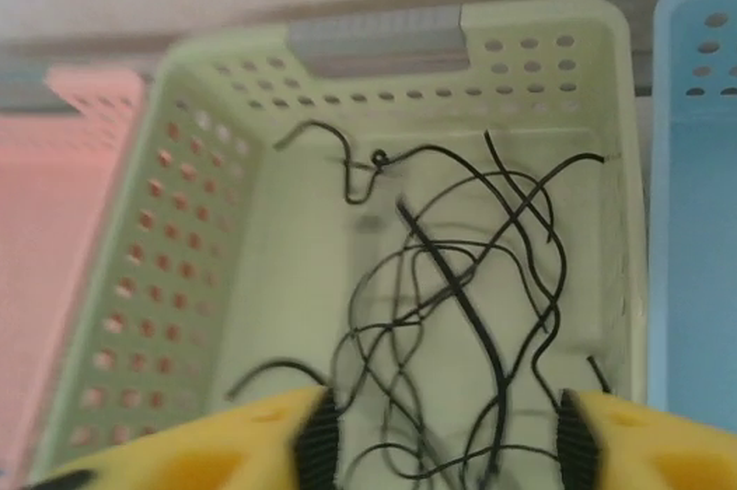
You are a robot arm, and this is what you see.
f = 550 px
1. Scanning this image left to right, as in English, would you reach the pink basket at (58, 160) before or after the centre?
before
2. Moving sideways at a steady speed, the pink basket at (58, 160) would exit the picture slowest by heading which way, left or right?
right
